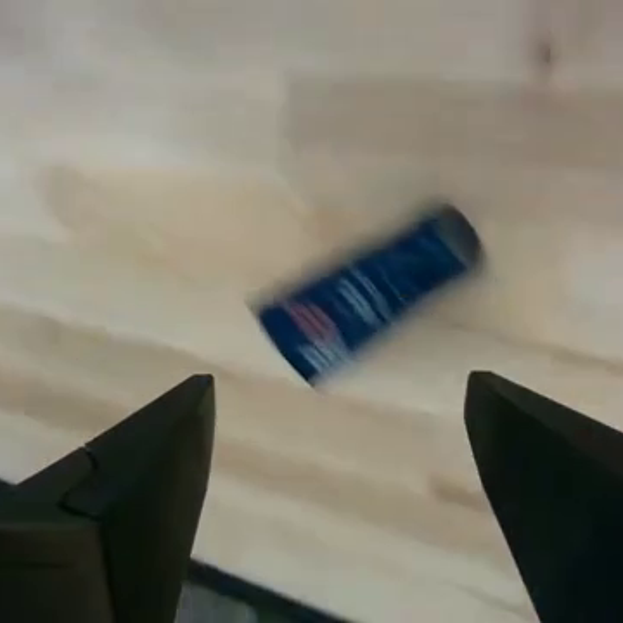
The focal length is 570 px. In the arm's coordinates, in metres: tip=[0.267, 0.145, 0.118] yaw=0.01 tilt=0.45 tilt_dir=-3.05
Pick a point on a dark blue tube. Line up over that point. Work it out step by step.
Dark blue tube: at (322, 321)
Where the gripper would land: (458, 261)
Gap right in the image ≈ -0.054 m
Gap up in the image ≈ -0.036 m
Image right, in the arm's axes = (cos(yaw), sin(yaw)) = (cos(0.01), sin(0.01)) = (1.000, 0.010)
Image up, in the arm's axes = (-sin(yaw), cos(yaw)) = (-0.010, 1.000)
Move = gap right × image right + gap up × image up = -0.054 × (1.000, 0.010) + (-0.036) × (-0.010, 1.000) = (-0.054, -0.037) m
Target = tip + move = (0.267, 0.145) + (-0.054, -0.037) = (0.213, 0.108) m
Distance to move = √((-0.054)² + (-0.037)²) = 0.065 m
Lined up before the move (within 0.02 m)? 0.065 ≥ 0.02, so no
